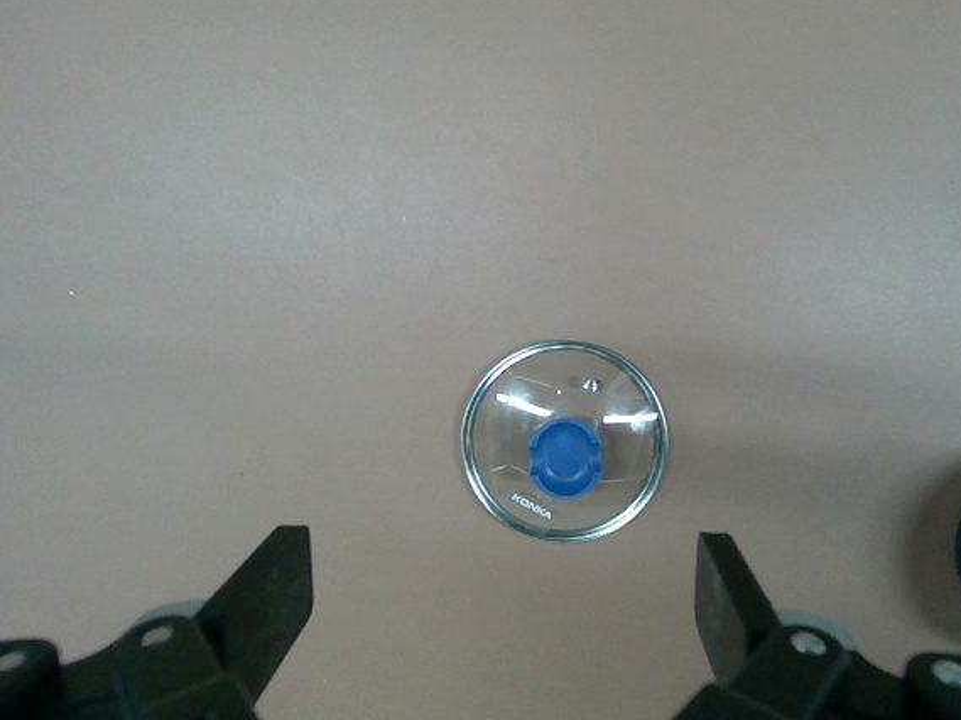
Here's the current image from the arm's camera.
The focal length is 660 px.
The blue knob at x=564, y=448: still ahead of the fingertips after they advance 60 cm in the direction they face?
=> No.
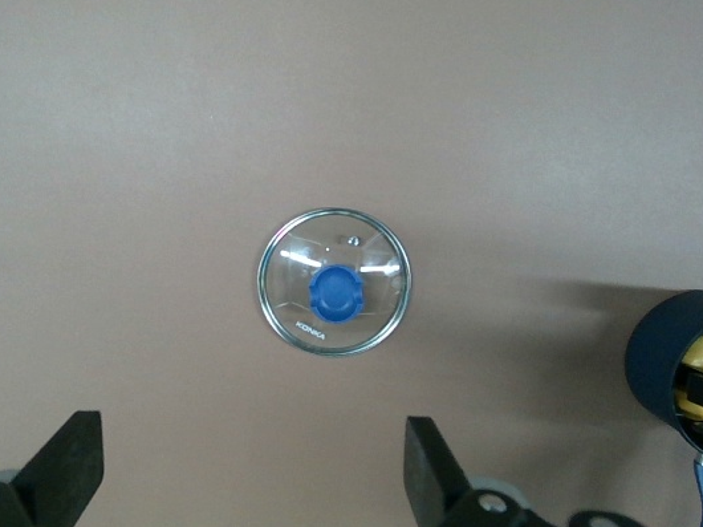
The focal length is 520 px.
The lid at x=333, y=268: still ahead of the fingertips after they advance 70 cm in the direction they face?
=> No.
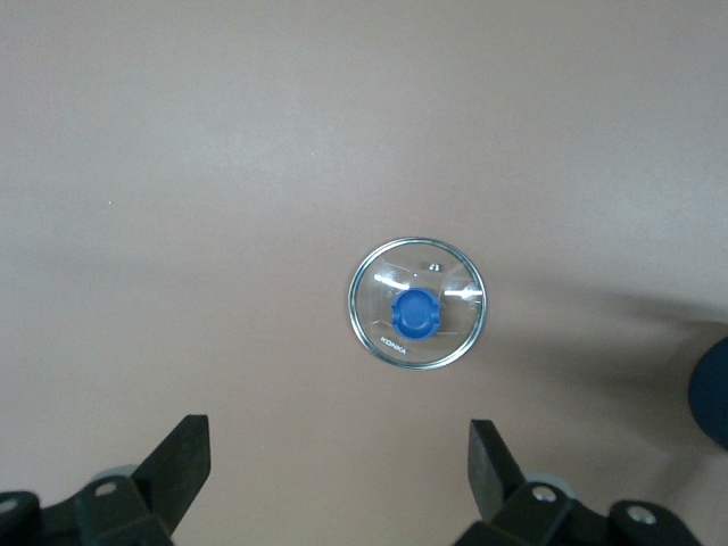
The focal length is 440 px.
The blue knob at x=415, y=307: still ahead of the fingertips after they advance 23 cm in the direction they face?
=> Yes.
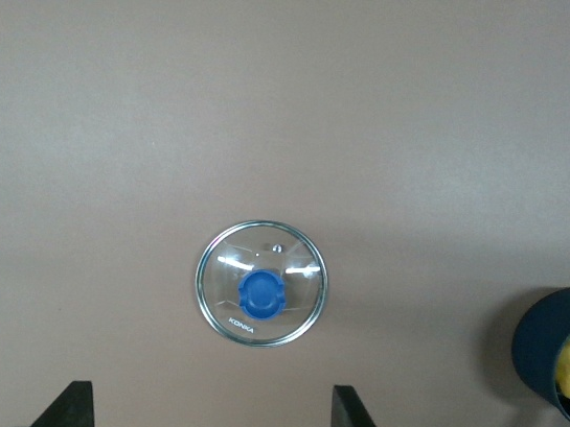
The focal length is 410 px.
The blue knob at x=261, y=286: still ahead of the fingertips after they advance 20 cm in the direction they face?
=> Yes.
